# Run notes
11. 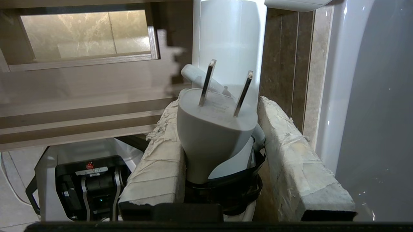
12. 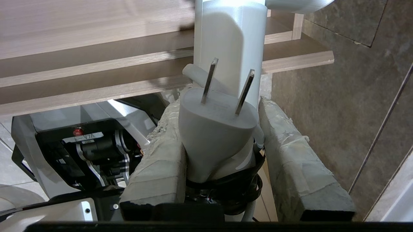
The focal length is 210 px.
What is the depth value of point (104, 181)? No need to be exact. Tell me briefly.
Estimated at 82 centimeters.
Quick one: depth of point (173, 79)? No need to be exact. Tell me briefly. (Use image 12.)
34 centimeters from the camera.
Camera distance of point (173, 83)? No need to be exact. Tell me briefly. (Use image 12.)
Somewhere near 33 centimeters.
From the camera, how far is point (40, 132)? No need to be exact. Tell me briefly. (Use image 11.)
Close to 53 centimeters.
